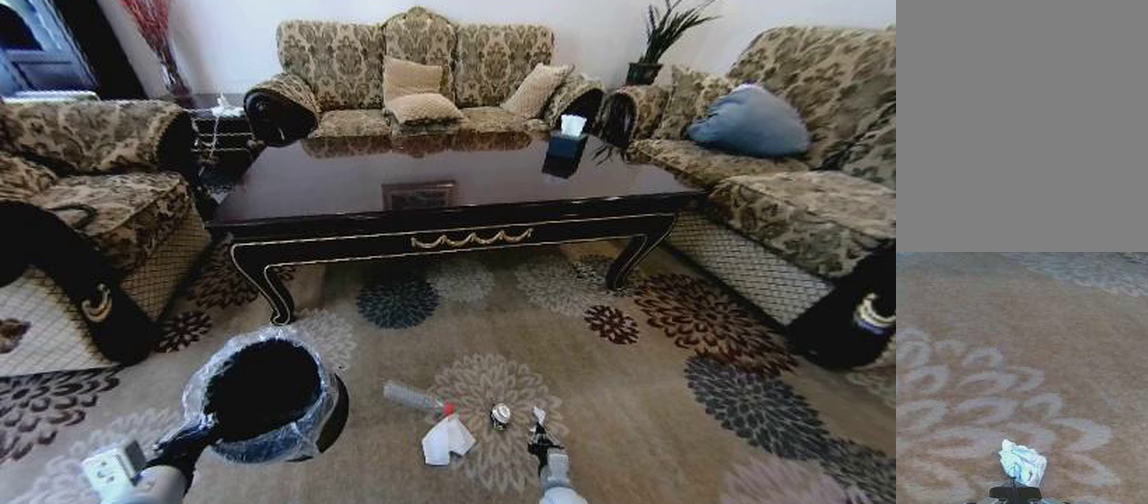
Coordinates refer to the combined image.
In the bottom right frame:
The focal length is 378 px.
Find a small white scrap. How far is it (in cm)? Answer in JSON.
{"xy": [1023, 460], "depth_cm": 27.2}
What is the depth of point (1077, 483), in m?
0.273
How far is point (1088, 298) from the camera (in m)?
0.634
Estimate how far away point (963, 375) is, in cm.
37.5
